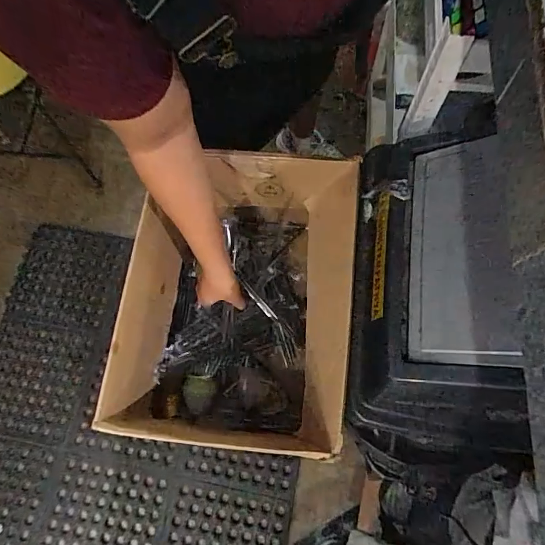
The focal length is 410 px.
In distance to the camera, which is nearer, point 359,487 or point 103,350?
point 359,487

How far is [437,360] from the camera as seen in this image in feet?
1.63

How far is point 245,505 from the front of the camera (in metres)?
1.04

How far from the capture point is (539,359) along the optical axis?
0.27 metres

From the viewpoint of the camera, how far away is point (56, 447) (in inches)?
43.63

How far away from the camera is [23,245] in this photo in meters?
1.32

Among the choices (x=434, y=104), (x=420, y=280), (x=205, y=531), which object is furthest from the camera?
(x=205, y=531)

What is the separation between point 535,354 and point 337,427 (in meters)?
0.26

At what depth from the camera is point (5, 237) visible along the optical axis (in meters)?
1.34

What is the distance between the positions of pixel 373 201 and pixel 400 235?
0.11 meters

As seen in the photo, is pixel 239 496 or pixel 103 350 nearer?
pixel 239 496

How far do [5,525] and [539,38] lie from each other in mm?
1417

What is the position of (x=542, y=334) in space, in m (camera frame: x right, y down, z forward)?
(0.175, 0.040, 0.263)

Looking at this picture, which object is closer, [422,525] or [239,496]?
[422,525]

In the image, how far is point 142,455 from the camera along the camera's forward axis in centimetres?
108.7

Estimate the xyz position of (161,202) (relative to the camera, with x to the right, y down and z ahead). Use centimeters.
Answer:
(-13.4, -8.5, 49.3)

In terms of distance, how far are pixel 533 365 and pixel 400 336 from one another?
0.841 feet

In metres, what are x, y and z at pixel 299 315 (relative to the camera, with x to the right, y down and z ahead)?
(0.049, 0.078, 0.734)

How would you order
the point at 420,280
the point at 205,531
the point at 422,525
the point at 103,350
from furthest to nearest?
the point at 103,350 > the point at 205,531 > the point at 422,525 > the point at 420,280

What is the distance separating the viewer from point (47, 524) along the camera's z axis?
3.443ft

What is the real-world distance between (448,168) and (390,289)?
0.19m

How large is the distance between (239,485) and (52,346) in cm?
67.6

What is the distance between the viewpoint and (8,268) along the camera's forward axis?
1.31 m
